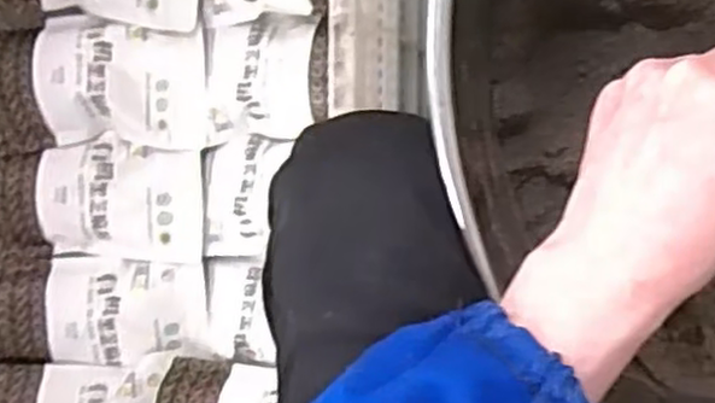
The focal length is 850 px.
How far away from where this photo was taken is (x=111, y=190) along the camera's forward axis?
826 millimetres

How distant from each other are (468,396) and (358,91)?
1.025 ft

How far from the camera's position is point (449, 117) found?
1.225 feet

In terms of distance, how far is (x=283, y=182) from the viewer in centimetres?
41.0

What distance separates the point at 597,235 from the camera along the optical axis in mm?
320

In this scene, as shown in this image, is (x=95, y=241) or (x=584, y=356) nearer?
(x=584, y=356)

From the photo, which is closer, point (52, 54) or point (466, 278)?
point (466, 278)

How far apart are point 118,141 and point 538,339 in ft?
1.984

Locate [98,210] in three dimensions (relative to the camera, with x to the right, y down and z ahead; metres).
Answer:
(-0.233, 0.007, 0.827)

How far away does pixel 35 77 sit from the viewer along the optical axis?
824 mm

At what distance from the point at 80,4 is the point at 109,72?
7.0cm

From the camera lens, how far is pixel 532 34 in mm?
539

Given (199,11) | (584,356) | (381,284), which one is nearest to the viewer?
(584,356)

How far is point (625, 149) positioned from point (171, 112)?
0.566m

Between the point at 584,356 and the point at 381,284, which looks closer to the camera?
the point at 584,356

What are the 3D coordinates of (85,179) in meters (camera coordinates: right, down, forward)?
(-0.245, -0.021, 0.825)

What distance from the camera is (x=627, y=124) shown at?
0.323 m

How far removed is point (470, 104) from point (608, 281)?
23.9cm

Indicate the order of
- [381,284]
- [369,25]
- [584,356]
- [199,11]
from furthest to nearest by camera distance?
[199,11] > [369,25] > [381,284] > [584,356]

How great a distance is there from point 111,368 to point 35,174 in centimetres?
19.4

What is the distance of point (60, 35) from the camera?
2.704 ft

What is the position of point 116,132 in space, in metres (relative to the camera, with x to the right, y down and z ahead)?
(-0.221, -0.066, 0.837)

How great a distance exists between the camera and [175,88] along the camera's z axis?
2.658ft
